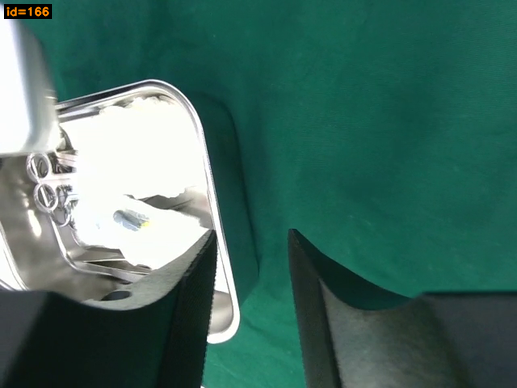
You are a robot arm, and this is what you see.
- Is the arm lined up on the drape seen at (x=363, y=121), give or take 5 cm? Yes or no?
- No
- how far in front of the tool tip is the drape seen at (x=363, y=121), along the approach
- 5.0 cm
